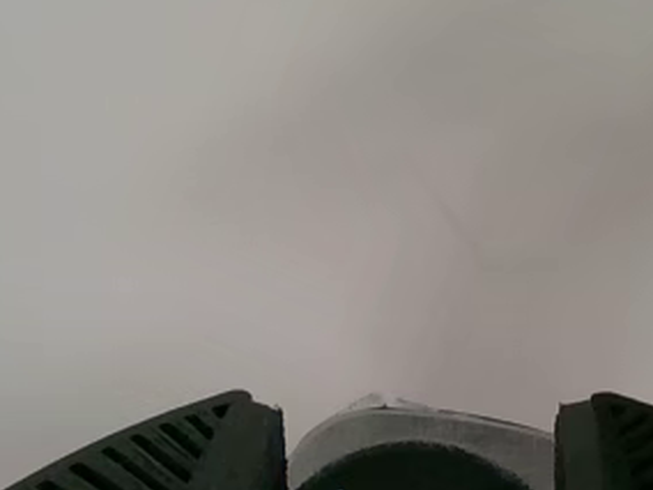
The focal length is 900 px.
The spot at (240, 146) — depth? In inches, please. 12.6
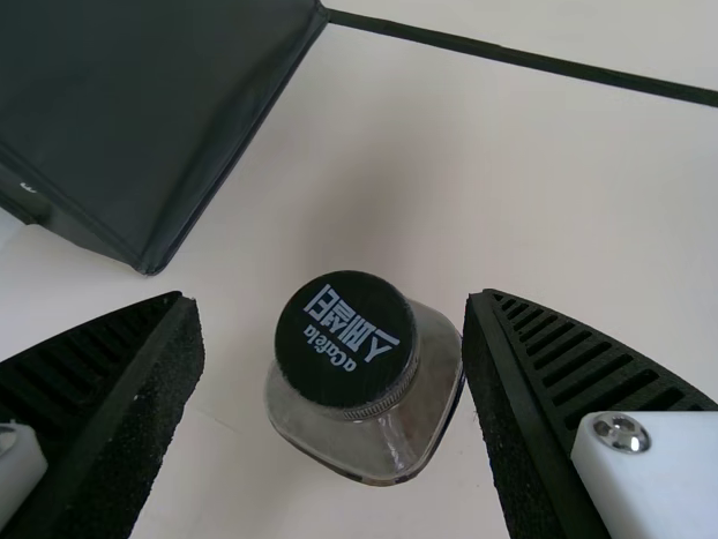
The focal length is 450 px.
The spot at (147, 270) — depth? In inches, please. 12.6
